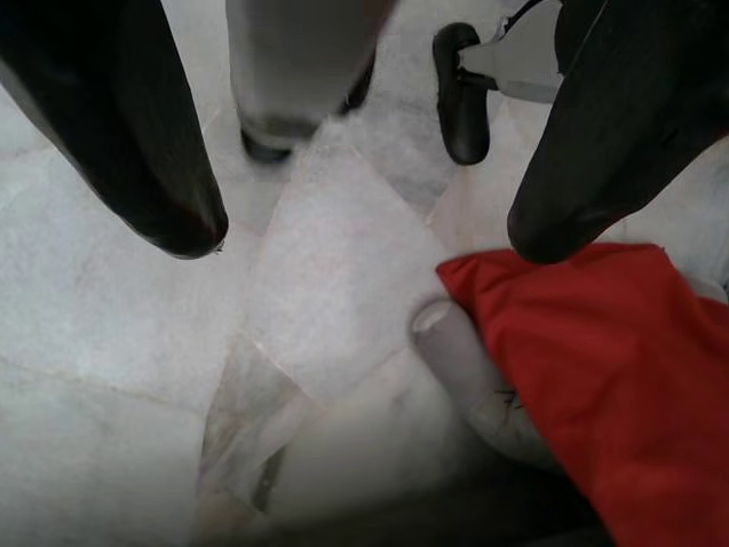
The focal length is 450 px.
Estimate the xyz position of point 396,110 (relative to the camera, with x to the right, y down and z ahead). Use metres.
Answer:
(0.045, -0.229, 0.636)

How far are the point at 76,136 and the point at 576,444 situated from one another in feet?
1.591

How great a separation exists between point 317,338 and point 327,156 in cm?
25.4

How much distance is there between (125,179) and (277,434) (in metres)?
0.633

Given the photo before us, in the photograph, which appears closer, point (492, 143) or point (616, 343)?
point (616, 343)

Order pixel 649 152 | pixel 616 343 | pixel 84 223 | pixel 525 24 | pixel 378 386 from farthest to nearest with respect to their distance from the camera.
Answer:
pixel 378 386
pixel 84 223
pixel 616 343
pixel 525 24
pixel 649 152

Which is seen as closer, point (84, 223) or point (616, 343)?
point (616, 343)

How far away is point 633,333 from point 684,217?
43.0 cm

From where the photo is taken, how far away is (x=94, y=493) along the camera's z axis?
0.601 meters

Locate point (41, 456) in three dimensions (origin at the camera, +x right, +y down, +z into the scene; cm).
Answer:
(-41.7, 23.6, 58.6)

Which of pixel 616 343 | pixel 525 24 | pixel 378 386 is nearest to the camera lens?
pixel 525 24

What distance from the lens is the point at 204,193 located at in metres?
0.086

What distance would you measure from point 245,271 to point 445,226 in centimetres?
29.3

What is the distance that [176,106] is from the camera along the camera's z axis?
0.242 feet

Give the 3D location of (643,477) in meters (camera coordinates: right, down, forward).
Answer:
(0.230, 0.169, 0.371)

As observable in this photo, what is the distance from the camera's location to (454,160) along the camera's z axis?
647 mm

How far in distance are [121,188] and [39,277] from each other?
2.057ft

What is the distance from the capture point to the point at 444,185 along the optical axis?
2.165 feet

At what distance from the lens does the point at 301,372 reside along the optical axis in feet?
2.109

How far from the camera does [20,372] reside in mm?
574

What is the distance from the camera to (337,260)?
0.638m

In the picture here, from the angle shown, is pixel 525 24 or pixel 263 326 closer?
pixel 525 24

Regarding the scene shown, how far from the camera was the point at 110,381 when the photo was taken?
0.594 meters
